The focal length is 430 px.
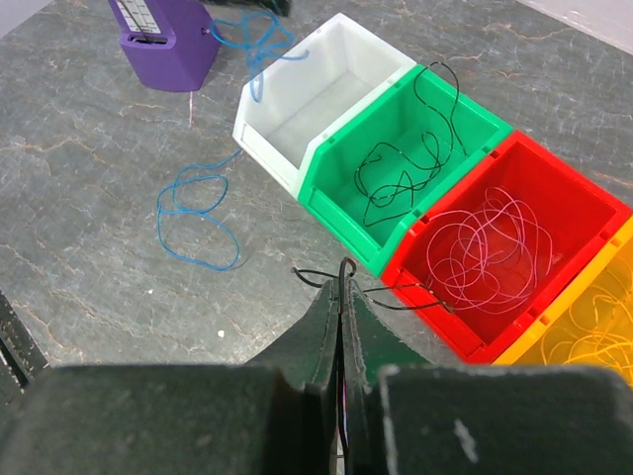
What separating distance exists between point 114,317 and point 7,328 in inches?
5.20

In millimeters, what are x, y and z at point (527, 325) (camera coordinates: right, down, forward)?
(160, 66, 313)

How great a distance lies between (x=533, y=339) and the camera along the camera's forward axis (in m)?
0.307

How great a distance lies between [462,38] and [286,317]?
0.411 meters

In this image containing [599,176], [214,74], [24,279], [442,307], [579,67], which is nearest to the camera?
[442,307]

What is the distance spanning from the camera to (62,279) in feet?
1.658

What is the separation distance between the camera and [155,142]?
560 mm

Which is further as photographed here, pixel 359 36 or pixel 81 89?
pixel 81 89

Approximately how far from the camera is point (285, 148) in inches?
20.17

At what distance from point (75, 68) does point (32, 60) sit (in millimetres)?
85

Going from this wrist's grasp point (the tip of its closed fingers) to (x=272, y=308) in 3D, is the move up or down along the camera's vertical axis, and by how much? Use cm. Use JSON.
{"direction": "down", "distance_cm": 5.5}

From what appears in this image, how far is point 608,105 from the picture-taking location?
0.456m

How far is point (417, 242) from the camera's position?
0.368 meters

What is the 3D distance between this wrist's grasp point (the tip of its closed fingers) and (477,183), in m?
0.268

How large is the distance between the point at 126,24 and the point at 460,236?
470 mm

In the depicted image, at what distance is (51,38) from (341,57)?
0.483 m

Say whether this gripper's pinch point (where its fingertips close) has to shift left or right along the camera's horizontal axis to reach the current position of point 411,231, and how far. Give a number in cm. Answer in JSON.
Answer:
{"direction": "right", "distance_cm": 7.3}

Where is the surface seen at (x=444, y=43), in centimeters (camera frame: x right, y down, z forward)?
(16.5, -24.9, 53.5)

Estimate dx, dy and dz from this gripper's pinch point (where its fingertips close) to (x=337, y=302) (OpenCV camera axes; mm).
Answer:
(-3, 0, -30)

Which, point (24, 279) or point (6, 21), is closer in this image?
point (24, 279)

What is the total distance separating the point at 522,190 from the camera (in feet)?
1.311

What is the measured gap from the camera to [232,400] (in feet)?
0.108

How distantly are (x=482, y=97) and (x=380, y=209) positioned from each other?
19.0 cm

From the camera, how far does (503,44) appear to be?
0.516 metres

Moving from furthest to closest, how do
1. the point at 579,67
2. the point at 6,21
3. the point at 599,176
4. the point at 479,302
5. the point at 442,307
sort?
the point at 6,21 → the point at 579,67 → the point at 599,176 → the point at 479,302 → the point at 442,307

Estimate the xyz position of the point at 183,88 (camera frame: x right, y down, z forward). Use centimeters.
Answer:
(-17.6, -19.9, 58.1)

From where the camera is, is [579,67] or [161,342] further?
[579,67]
